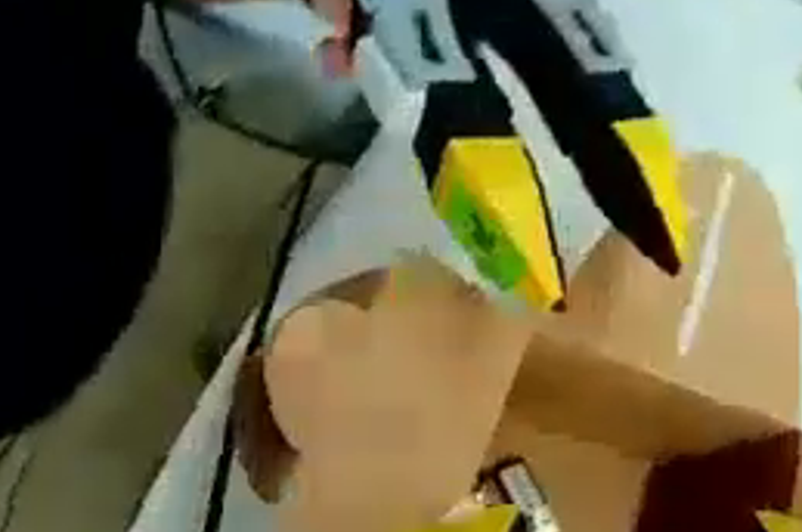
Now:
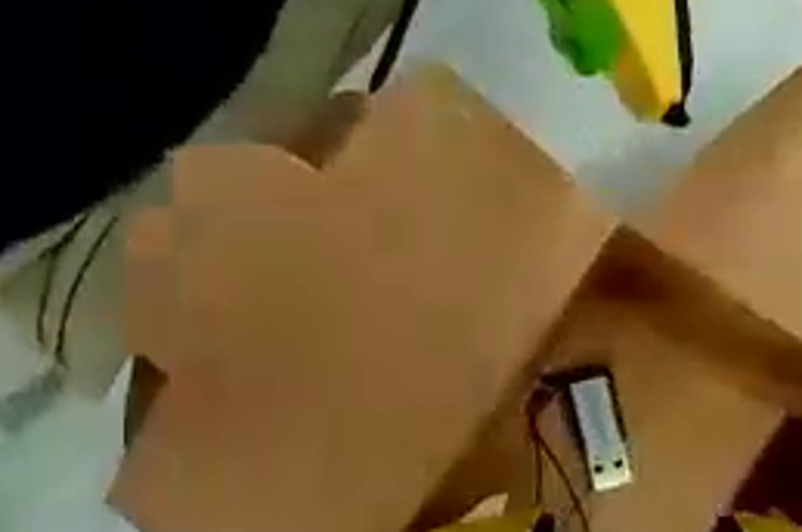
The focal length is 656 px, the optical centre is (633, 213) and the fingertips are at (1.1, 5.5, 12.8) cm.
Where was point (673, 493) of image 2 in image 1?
out of view
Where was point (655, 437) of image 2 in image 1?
[565, 494]
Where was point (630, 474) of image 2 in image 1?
[555, 528]
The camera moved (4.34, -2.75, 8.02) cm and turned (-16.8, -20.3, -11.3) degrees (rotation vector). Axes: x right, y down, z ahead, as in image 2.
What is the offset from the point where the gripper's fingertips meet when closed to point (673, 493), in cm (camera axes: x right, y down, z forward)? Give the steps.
In image 1: out of view, so can't triangulate
Depth: about 18.2 cm
Right of the camera: about 1.2 cm
Down from the camera: about 8.3 cm
From the fingertips = (right, down, depth) - fingertips = (1.2, 8.3, 18.2) - (1.1, 5.5, 12.8) = (0.1, 2.8, 5.4) cm
Is that point where the fingertips would close? no
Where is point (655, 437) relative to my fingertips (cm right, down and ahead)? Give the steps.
In image 1: (565, 494)
Lens distortion: too large to triangulate
Depth: about 18.6 cm
Right of the camera: about 0.6 cm
Down from the camera: about 6.6 cm
From the fingertips = (right, down, depth) - fingertips = (0.6, 6.6, 18.6) - (1.1, 5.5, 12.8) = (-0.5, 1.1, 5.8) cm
Is that point where the fingertips would close? no
